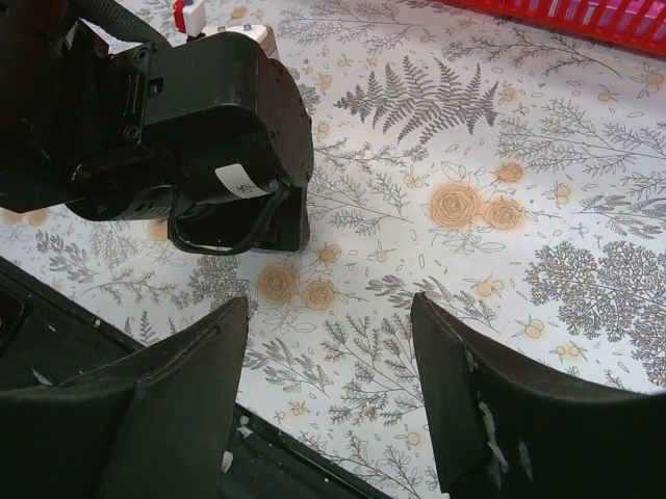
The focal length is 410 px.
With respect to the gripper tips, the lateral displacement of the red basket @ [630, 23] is 24.4 cm to the right.
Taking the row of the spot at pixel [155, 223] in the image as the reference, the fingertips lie below it.
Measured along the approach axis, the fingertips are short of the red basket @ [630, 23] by 28.0 cm.
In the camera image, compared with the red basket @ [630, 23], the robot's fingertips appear lower.
